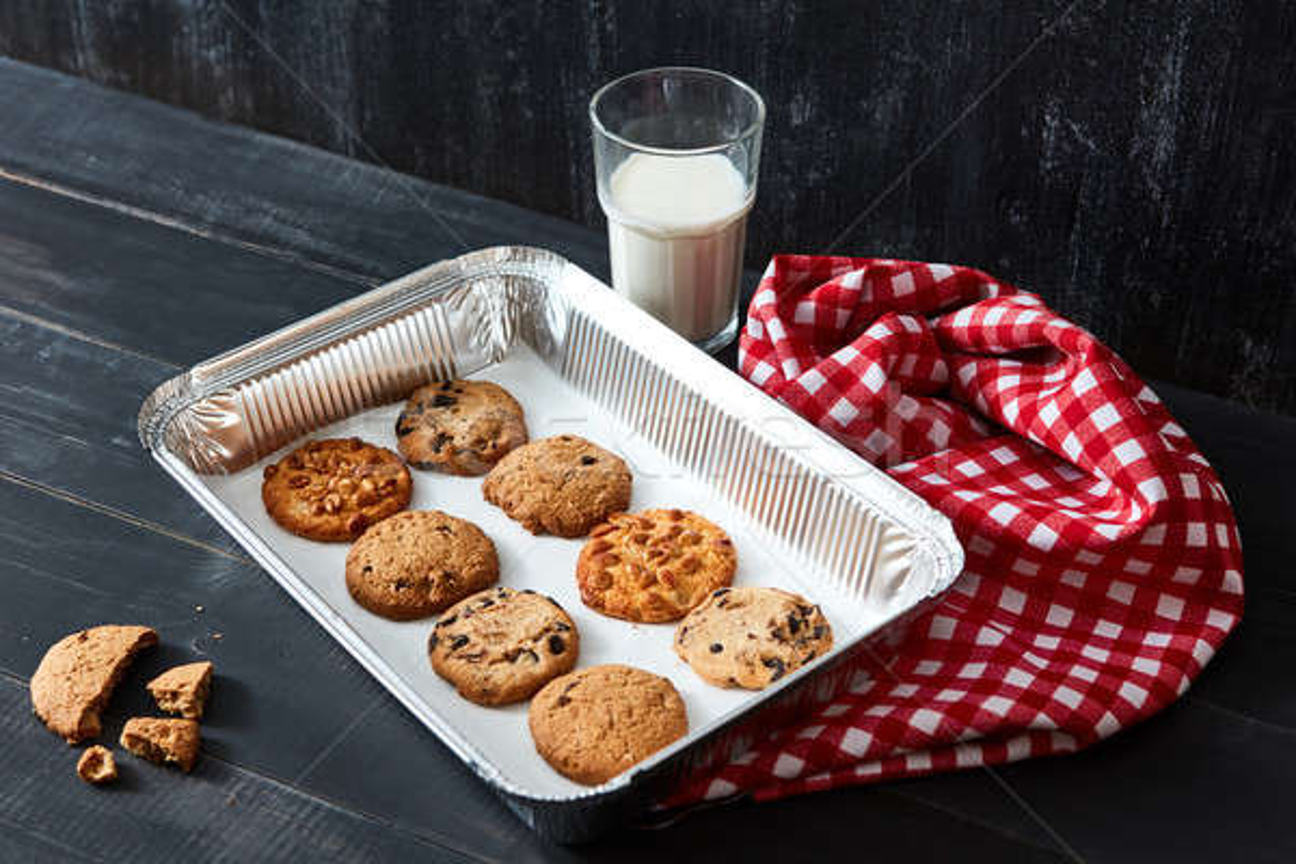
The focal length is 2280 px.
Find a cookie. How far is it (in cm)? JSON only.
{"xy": [653, 564], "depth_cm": 94.7}
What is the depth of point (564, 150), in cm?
117.3
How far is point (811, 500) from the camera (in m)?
0.965
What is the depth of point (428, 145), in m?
1.216
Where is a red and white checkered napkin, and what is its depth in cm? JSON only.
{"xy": [1018, 510], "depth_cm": 94.3}
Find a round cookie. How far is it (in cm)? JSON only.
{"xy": [605, 720], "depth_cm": 86.8}
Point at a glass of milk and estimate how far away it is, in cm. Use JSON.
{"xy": [679, 193], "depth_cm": 104.1}
